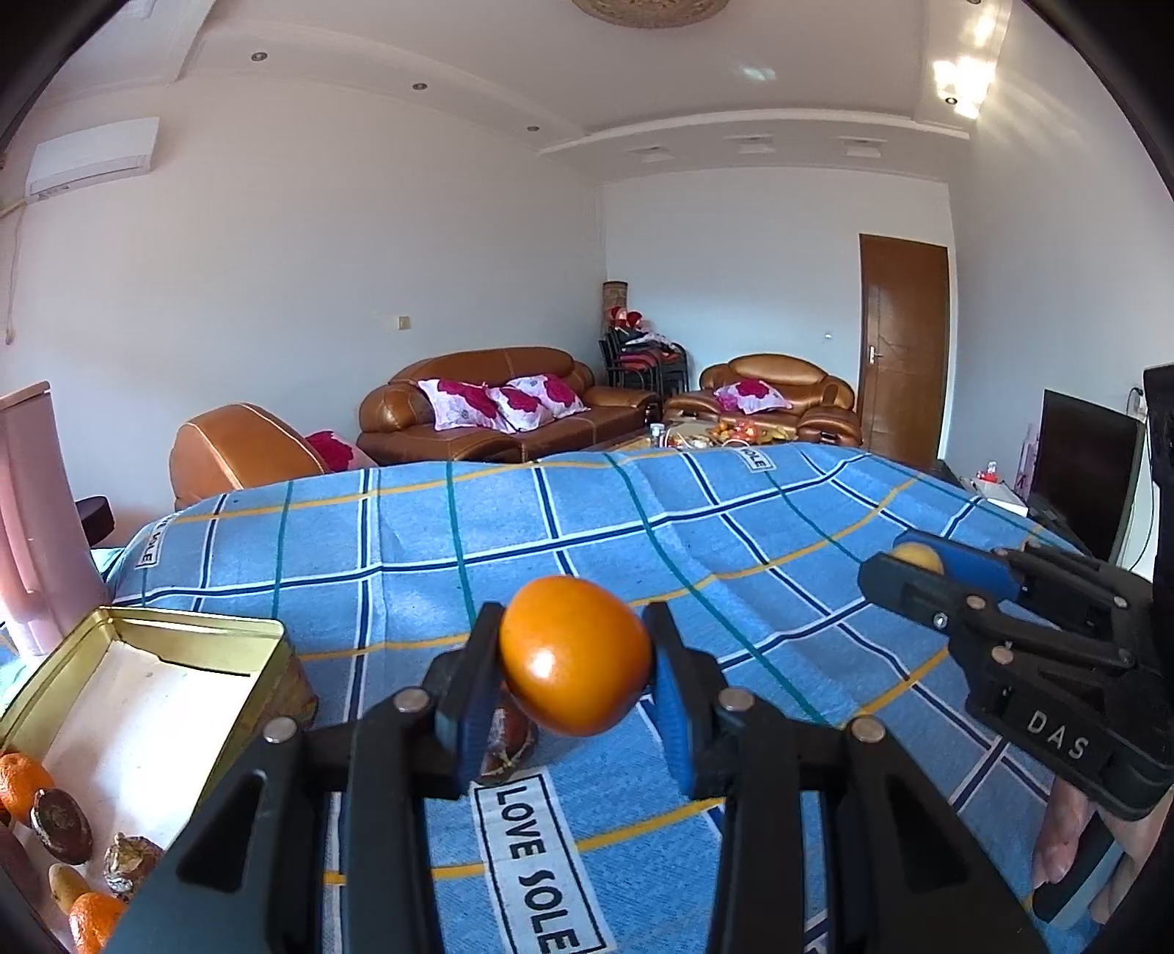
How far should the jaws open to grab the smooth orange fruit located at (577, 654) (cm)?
3.6
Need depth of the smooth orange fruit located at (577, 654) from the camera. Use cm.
9.0
